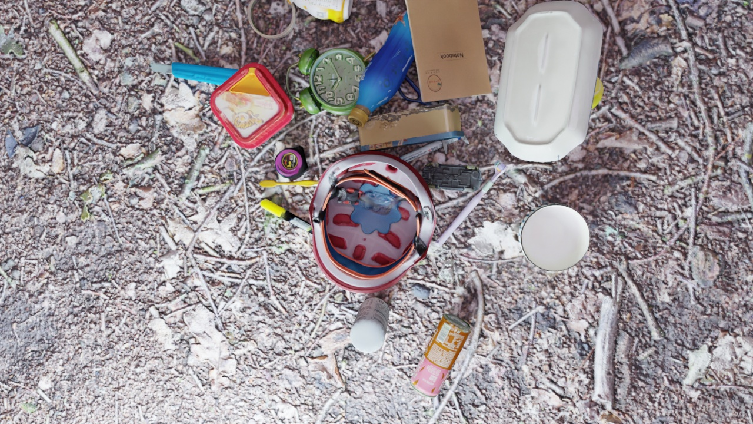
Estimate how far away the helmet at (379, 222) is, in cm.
92.7
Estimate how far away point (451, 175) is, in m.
0.94
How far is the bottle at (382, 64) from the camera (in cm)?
89.5
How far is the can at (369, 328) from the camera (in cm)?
94.2
